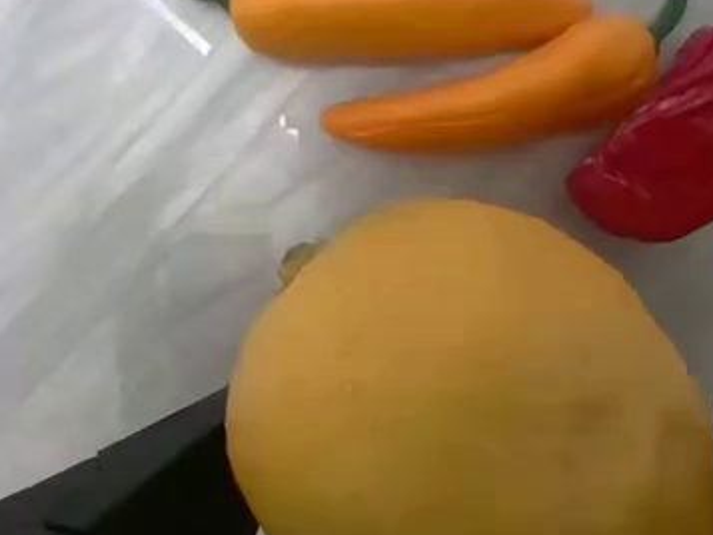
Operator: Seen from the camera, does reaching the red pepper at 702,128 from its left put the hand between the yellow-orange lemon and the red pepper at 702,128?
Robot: yes
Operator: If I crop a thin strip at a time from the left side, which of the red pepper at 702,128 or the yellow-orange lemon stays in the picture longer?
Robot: the red pepper
